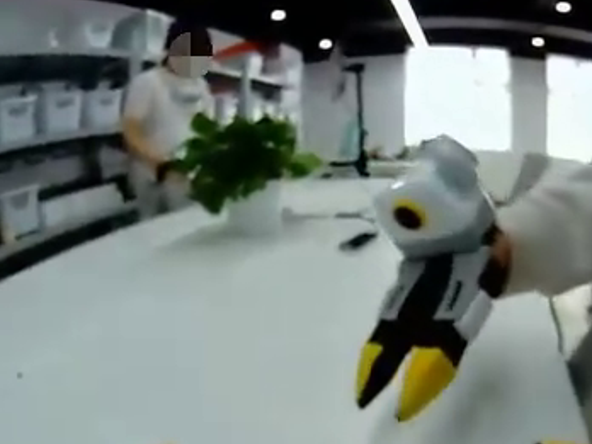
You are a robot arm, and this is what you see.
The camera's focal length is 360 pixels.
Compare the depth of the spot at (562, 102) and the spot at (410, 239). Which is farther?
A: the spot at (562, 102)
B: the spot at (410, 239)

A

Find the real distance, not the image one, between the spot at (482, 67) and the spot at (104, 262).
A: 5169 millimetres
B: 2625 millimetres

A

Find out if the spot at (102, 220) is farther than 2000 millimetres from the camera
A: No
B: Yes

B

